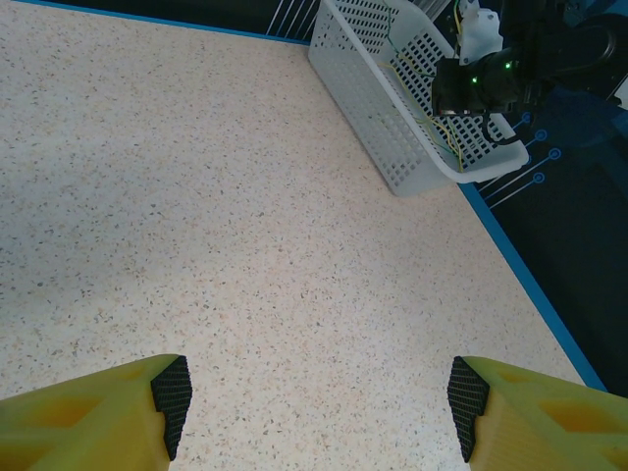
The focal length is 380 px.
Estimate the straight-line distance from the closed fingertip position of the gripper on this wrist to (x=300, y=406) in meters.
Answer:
0.260

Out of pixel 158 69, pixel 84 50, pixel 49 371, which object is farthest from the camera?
pixel 158 69

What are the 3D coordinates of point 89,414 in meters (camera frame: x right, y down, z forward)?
(-0.037, 0.030, 0.063)

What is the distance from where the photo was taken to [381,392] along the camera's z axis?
374mm

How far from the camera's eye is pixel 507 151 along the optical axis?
57.9cm

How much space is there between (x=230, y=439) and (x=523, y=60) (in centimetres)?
42.8

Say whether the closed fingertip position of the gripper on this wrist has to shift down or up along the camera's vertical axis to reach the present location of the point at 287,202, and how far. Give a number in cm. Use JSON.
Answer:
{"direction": "up", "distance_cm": 7.1}

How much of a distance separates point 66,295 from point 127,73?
25.3 cm

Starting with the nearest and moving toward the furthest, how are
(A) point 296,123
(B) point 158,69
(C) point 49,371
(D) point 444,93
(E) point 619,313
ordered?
1. (C) point 49,371
2. (B) point 158,69
3. (D) point 444,93
4. (A) point 296,123
5. (E) point 619,313

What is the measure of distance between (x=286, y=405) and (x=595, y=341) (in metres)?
0.541

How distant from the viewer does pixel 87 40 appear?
400 millimetres

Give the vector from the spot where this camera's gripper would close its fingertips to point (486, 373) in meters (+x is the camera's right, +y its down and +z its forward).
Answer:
(0.034, -0.006, -0.015)

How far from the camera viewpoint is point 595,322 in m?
0.590

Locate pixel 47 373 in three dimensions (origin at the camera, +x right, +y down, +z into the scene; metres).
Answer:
(-0.177, 0.092, 0.251)

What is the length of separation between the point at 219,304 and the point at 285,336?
6.7cm

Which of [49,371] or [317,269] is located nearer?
[49,371]

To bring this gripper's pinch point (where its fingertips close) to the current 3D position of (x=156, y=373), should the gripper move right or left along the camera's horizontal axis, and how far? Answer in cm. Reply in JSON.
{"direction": "left", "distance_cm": 3.4}

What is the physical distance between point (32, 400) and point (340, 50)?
0.525 m

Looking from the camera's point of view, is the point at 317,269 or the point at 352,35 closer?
the point at 317,269

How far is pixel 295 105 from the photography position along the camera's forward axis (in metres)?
0.528

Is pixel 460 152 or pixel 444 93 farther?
pixel 460 152

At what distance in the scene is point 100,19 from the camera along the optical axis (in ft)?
1.387

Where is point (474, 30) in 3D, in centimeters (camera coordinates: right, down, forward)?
(19.0, -24.2, 44.8)

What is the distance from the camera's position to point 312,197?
17.98 inches

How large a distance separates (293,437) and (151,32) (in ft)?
1.534

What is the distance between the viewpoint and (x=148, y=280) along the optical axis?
12.35 inches

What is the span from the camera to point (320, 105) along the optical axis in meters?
0.556
